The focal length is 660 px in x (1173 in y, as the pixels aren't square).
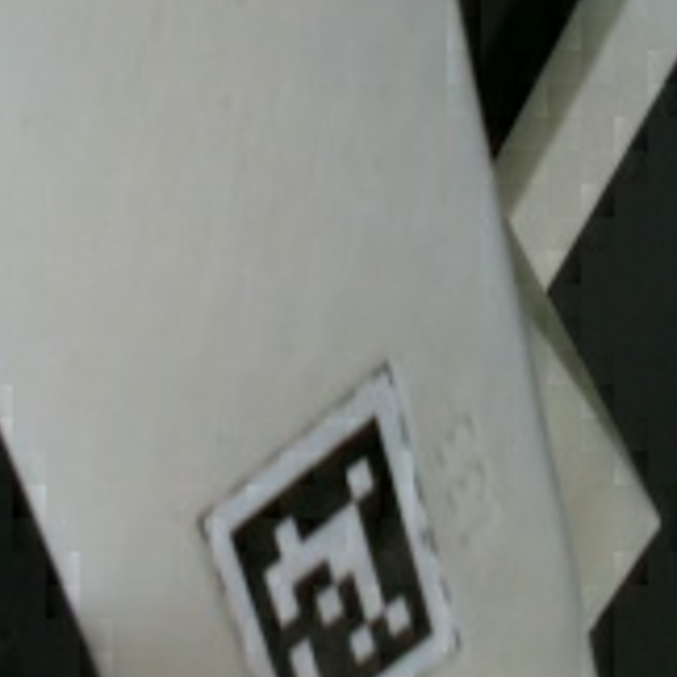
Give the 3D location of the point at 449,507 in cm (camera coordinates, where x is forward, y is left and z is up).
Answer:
(8.3, -1.4, -1.2)

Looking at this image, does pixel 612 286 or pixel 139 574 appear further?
pixel 612 286

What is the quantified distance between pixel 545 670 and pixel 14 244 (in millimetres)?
73

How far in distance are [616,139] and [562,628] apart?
0.154 m

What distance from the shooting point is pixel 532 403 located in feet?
0.267

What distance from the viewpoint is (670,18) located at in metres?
0.210

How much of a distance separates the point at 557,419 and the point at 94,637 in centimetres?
7.9

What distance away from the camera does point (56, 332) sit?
74mm

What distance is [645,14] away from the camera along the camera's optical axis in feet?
0.687

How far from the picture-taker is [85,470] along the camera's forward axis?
0.254 feet

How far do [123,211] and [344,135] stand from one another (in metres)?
0.025

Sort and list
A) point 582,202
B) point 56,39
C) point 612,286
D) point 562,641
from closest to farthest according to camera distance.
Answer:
point 56,39
point 562,641
point 582,202
point 612,286

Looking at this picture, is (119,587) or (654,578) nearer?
(119,587)

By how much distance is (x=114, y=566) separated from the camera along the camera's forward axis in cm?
8.0

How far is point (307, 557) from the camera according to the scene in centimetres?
8.3

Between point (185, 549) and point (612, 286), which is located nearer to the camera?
point (185, 549)

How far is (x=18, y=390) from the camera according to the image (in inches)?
2.93

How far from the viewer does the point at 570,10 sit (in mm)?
237

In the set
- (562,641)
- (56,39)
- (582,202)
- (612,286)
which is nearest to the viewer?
(56,39)

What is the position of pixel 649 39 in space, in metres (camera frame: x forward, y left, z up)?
(0.211, -0.098, 0.053)

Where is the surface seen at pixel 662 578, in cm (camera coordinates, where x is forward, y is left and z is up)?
(29.5, -14.2, -5.9)

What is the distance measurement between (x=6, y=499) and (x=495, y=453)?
0.243 meters

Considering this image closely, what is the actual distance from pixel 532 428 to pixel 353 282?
2.5 cm
